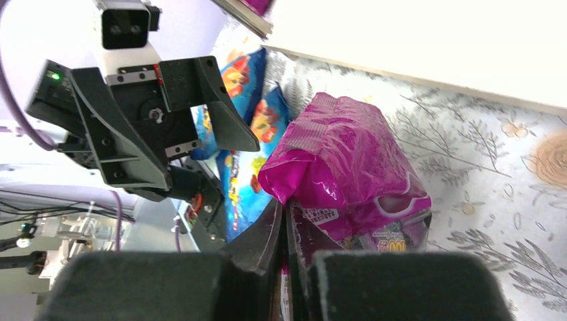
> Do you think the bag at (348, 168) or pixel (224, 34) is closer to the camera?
bag at (348, 168)
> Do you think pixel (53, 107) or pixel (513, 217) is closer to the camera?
pixel (513, 217)
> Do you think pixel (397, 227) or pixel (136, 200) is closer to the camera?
pixel (397, 227)
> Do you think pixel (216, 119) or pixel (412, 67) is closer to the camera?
pixel (412, 67)
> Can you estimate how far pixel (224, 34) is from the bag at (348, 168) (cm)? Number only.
69.5
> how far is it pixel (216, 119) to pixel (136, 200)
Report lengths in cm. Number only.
65.8
